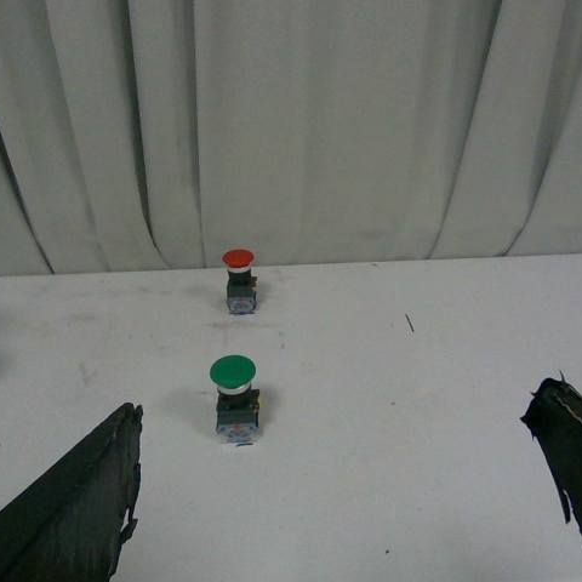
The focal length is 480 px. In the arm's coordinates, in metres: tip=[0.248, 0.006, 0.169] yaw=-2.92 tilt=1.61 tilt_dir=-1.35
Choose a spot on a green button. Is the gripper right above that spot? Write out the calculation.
Green button: at (232, 372)
Going straight down, the gripper lands: below the image
Error right in the image ≈ -0.054 m
Error up in the image ≈ 0.247 m
Image right, in the arm's axes = (cos(yaw), sin(yaw)) = (cos(-2.92), sin(-2.92)) = (-0.976, -0.220)
Image up, in the arm's axes = (-sin(yaw), cos(yaw)) = (0.220, -0.976)
Move = error right * image right + error up * image up = -0.054 * (-0.976, -0.220) + 0.247 * (0.220, -0.976) = (0.107, -0.229) m
New position = tip + move = (0.248, 0.006) + (0.107, -0.229) = (0.355, -0.223) m
Length of the move = sqrt(0.107^2 + (-0.229)^2) = 0.253 m
Lined up (within 0.02 m)? 0.253 >= 0.02, so no
